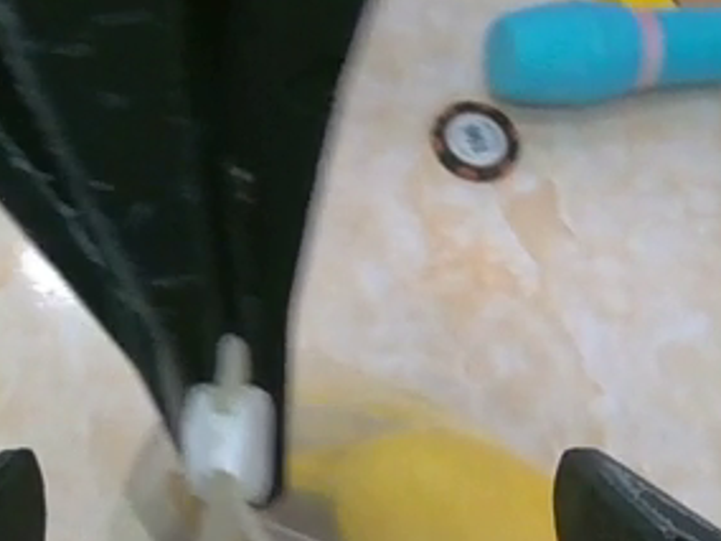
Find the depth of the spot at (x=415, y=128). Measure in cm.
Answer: Somewhere near 49 cm.
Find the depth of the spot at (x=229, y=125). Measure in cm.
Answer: Somewhere near 14 cm.
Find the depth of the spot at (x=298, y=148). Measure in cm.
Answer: Somewhere near 15 cm.
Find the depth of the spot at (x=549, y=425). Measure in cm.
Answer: Somewhere near 44 cm.
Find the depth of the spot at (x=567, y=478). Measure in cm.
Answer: Somewhere near 14 cm.
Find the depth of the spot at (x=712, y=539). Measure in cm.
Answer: Somewhere near 11 cm.
